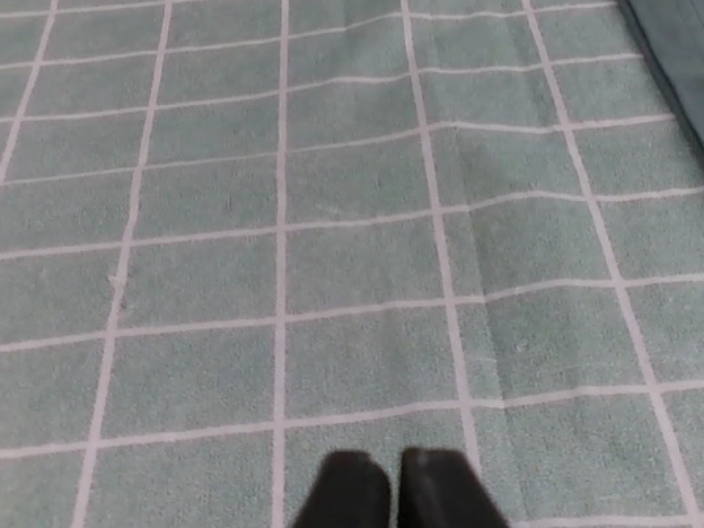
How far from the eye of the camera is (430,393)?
302 millimetres

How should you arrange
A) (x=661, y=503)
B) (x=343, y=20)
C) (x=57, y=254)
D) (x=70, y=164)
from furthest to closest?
1. (x=343, y=20)
2. (x=70, y=164)
3. (x=57, y=254)
4. (x=661, y=503)

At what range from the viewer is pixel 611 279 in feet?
1.077

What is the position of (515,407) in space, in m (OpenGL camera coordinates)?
(0.041, -0.036, -0.295)

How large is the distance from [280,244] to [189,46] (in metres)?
0.131

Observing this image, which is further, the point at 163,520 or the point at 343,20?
the point at 343,20

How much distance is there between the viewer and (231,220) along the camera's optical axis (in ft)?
1.202

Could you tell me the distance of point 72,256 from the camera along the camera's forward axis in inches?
14.16

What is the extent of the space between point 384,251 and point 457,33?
128mm

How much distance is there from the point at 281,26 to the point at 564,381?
0.214m

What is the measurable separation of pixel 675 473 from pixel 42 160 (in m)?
0.235

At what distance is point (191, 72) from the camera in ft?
1.435

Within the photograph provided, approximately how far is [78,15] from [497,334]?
0.253 metres

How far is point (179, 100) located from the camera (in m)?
0.422

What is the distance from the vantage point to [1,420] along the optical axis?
31.1 centimetres

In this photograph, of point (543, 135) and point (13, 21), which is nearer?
point (543, 135)

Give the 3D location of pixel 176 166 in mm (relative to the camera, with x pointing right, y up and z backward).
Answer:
(-58, 32, -392)

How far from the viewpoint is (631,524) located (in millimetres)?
266

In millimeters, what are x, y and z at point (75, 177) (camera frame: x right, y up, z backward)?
(-91, 29, -393)

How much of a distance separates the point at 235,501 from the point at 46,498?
0.047 m

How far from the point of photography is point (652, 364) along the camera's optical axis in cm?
30.2

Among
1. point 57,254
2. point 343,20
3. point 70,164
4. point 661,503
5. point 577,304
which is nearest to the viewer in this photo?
point 661,503

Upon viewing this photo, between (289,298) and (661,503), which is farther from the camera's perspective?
(289,298)
